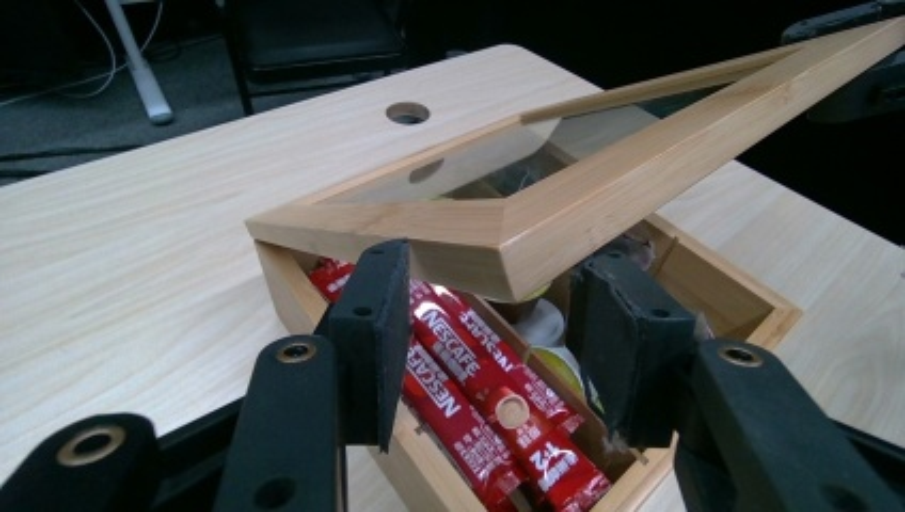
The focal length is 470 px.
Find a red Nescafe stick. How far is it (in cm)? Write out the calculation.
Position in the image: (477, 449)
Opposite edges: (440, 443), (479, 414)
Size in the image = sqrt((479 - 440)^2 + (443 - 414)^2) = 49 px
Physical size: about 2.2 cm
Depth = focal length * physical size / size in the image = 470 * 2.2 / 49 = 21.1 cm
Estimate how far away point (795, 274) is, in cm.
39.4
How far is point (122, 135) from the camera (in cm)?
150.3
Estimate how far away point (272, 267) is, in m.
0.26
